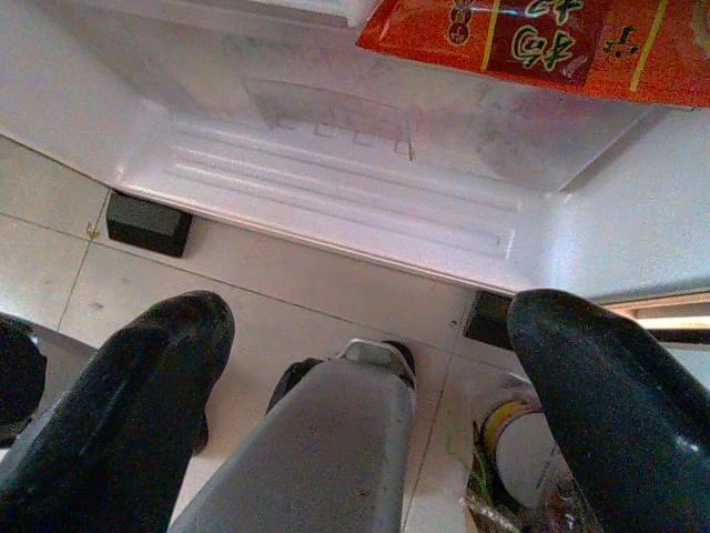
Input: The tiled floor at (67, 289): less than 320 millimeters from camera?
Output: no
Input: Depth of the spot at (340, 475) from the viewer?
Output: 139 millimeters
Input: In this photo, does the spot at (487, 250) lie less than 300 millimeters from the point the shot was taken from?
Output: no
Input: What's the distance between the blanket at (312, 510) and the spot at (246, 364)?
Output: I don't see the blanket anywhere in the frame.
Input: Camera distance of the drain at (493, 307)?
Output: I can't find the drain in this picture.
